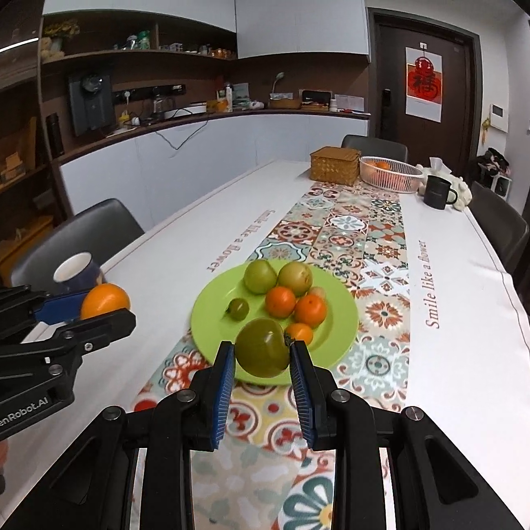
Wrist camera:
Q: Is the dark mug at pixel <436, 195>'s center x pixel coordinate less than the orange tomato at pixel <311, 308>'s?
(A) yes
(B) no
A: (B) no
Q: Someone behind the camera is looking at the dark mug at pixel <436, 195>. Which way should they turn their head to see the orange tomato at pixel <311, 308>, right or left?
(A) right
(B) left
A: (B) left
